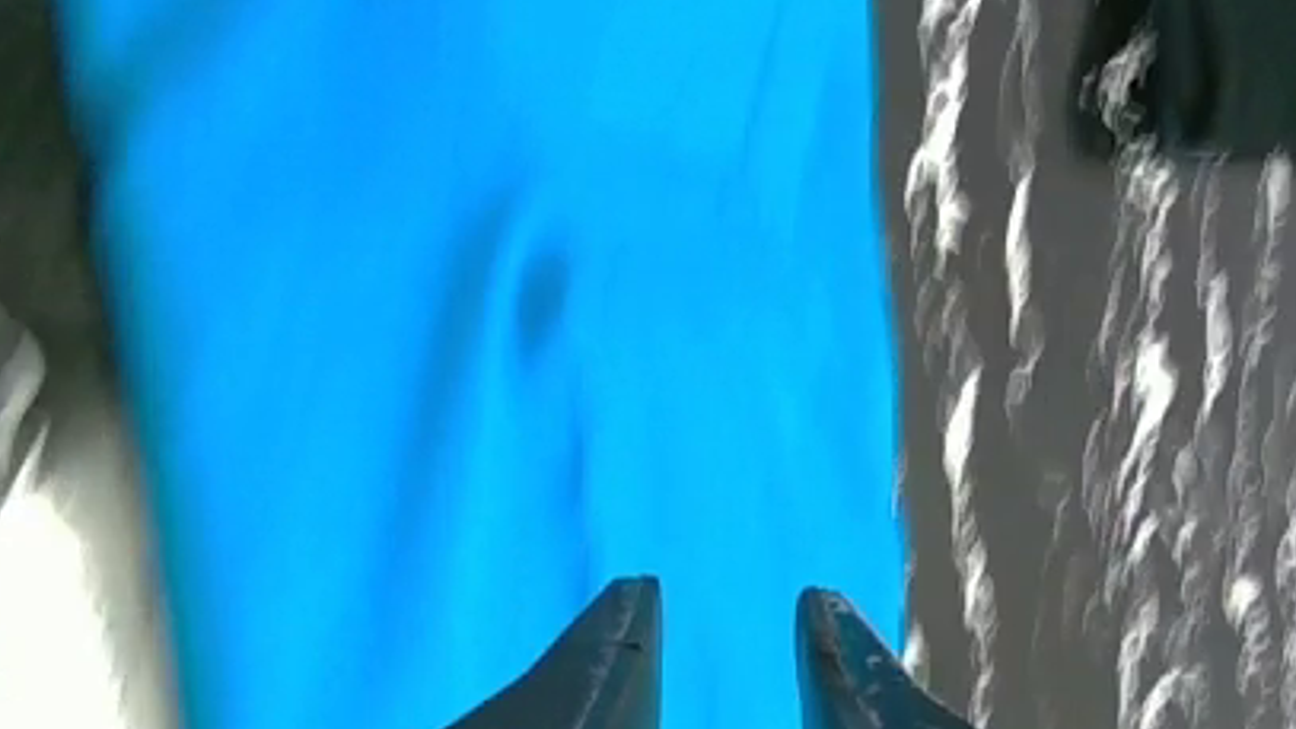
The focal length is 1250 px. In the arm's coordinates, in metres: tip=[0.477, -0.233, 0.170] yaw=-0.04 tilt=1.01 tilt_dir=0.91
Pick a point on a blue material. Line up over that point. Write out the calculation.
Blue material: pixel (466, 30)
Spot straight below the gripper: (265, 491)
Offset right in the picture ≈ 0.044 m
Offset up in the picture ≈ 0.098 m
Picture right, in the arm's axes = (cos(yaw), sin(yaw)) = (cos(-0.04), sin(-0.04)) = (0.999, -0.040)
Picture up, in the arm's axes = (-sin(yaw), cos(yaw)) = (0.040, 0.999)
Move = offset right × picture right + offset up × picture up = 0.044 × (0.999, -0.040) + 0.098 × (0.040, 0.999) = (0.048, 0.096) m
New position = tip + move = (0.477, -0.233) + (0.048, 0.096) = (0.525, -0.137) m
Distance to move = √(0.048² + 0.096²) = 0.107 m
Lined up before moving (within 0.02 m)? 0.107 ≥ 0.02, so no
